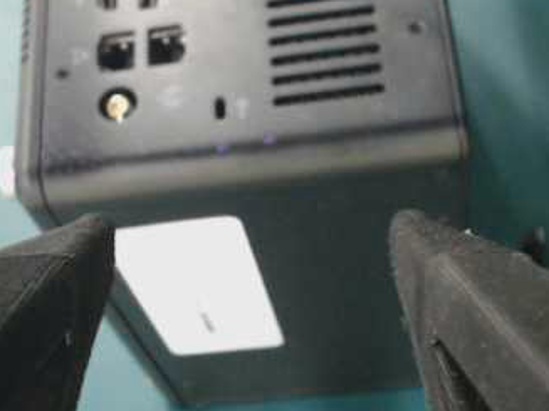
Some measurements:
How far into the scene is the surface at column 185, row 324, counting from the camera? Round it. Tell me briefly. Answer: Measured from the camera, the surface at column 185, row 324 is 14 in away.
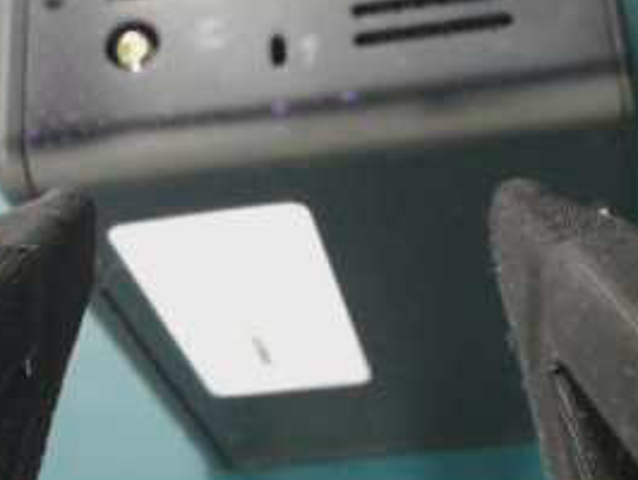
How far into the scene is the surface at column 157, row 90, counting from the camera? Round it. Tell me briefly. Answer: Measured from the camera, the surface at column 157, row 90 is 11 in away.
